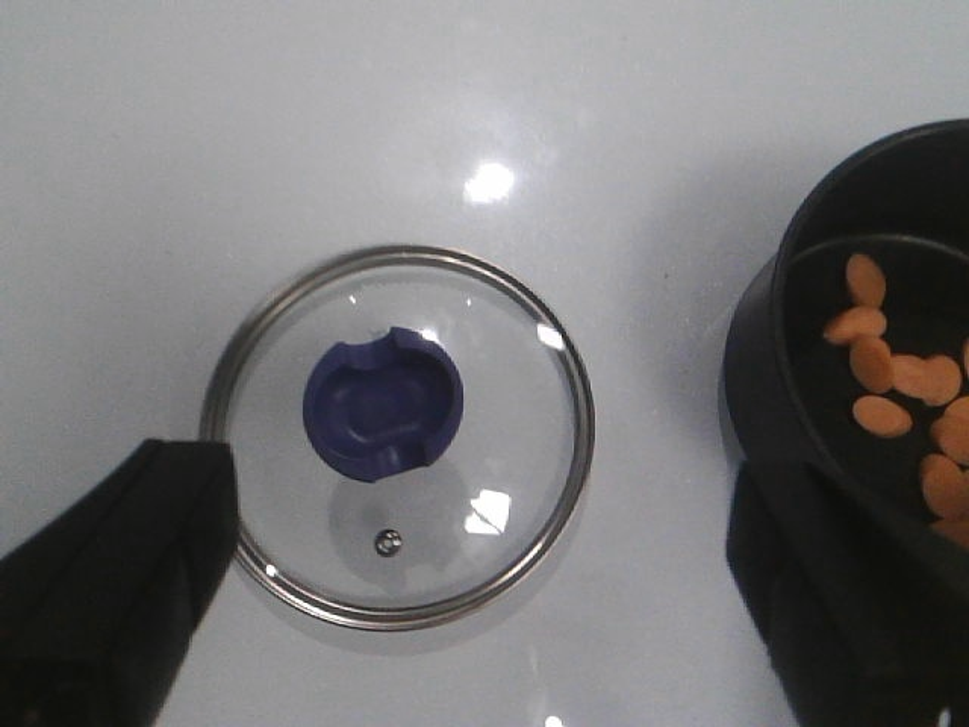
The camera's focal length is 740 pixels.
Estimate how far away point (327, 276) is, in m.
0.351
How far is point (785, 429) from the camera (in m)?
0.264
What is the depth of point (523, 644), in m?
0.311
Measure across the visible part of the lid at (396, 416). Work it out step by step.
Physical size ~ 16.7 cm
Endpoints: (346, 256), (458, 615)
Size in the image = sqrt((458 - 346)**2 + (615 - 256)**2) = 376 px
